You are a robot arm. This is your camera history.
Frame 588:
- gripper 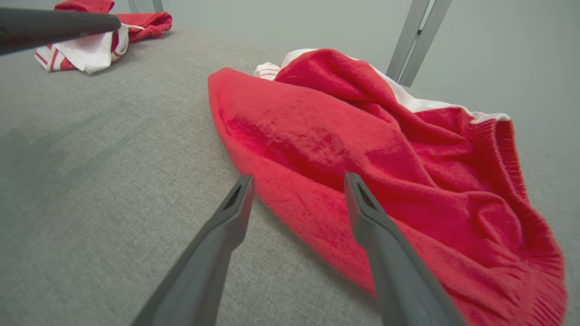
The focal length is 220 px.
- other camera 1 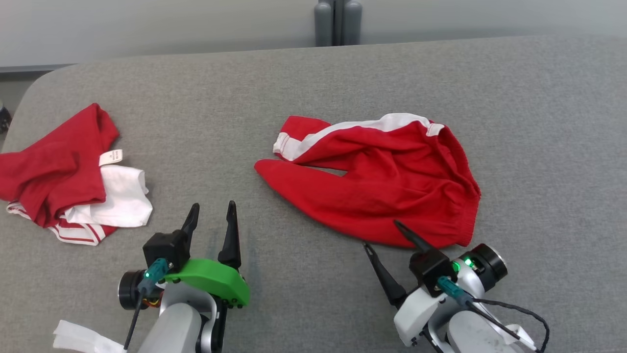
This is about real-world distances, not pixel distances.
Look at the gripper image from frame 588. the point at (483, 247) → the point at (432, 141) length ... 90 mm
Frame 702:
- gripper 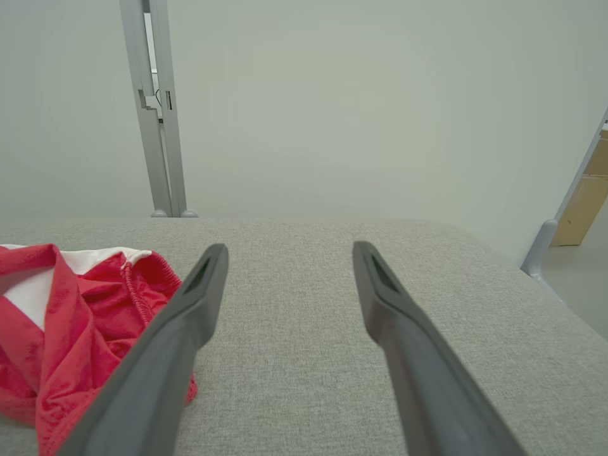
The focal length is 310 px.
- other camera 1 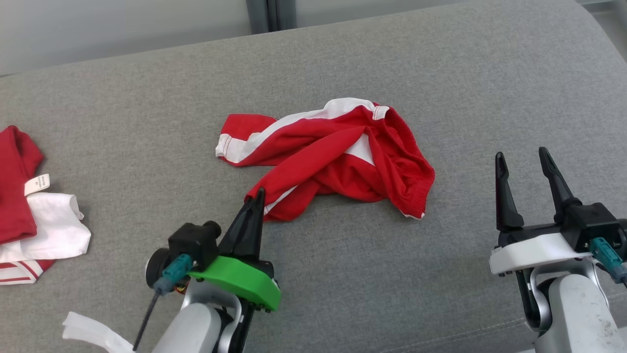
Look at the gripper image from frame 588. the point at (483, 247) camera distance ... 122 mm
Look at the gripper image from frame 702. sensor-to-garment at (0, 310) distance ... 168 mm
